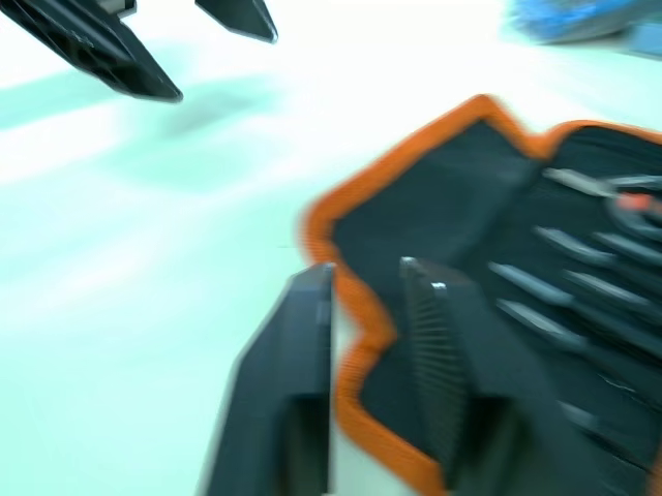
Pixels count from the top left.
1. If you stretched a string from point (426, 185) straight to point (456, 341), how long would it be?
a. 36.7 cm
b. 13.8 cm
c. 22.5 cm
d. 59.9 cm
b
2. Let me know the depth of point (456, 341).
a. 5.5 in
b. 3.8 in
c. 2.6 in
c
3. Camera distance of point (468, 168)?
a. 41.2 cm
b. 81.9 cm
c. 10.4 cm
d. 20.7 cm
d
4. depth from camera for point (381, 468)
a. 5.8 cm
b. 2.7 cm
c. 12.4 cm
c
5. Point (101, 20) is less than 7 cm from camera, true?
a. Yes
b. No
b
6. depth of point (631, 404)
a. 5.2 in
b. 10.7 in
a
